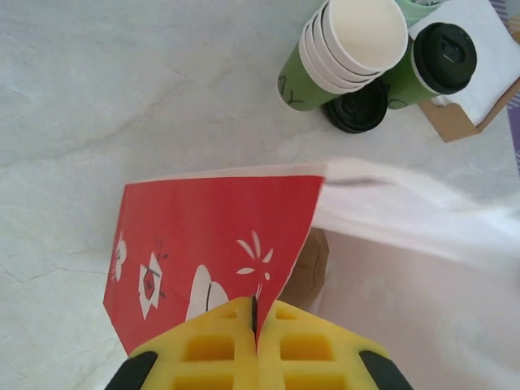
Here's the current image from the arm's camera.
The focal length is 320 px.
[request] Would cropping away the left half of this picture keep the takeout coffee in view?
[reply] yes
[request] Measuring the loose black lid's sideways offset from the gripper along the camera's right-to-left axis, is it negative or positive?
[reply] negative
